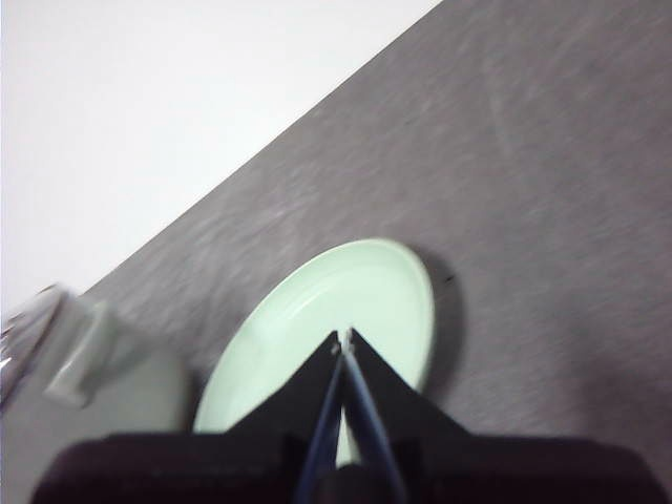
- What's the distance from the claw tips to the plate at (314, 314)? Measure in cm.
- 23.9 cm
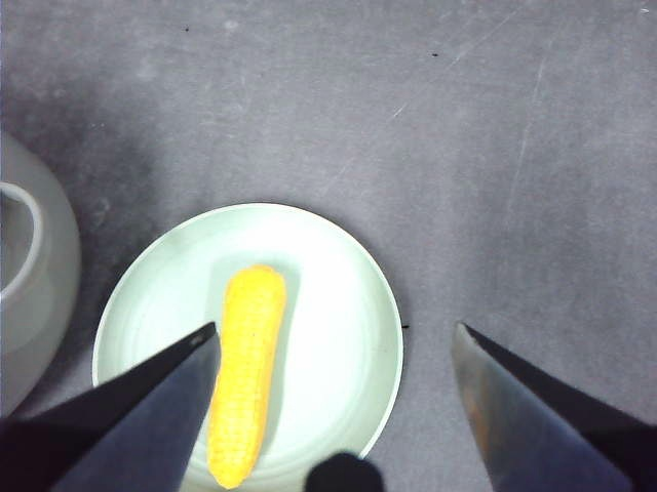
- What's the distance from the claw tips to the corn at (246, 368)? Measure in cm.
- 16.6 cm
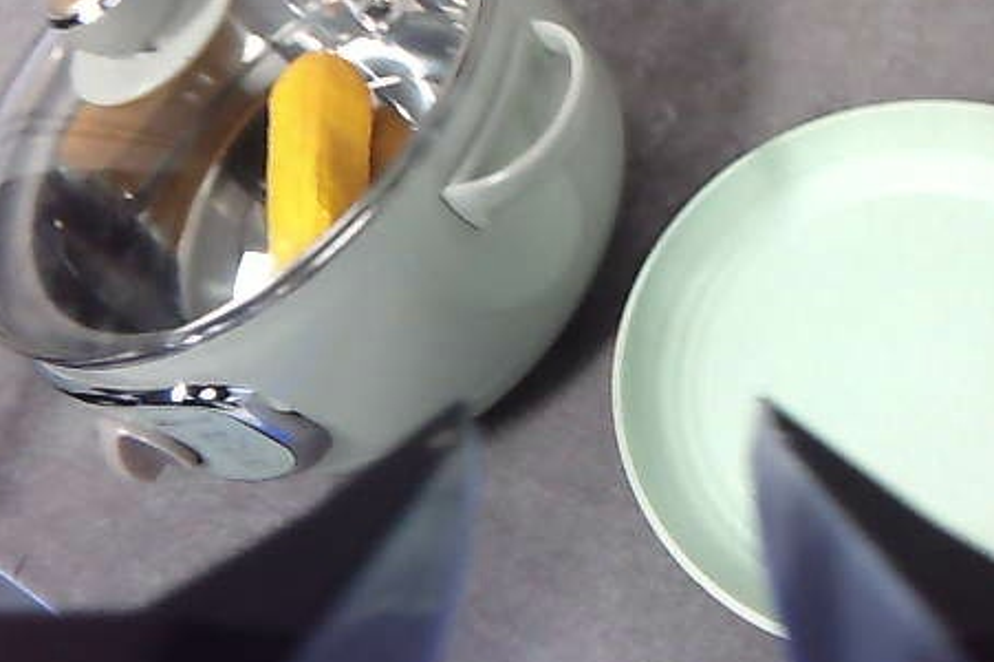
- What's the distance from the claw tips to the plate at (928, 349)? Measure in cm.
- 24.5 cm
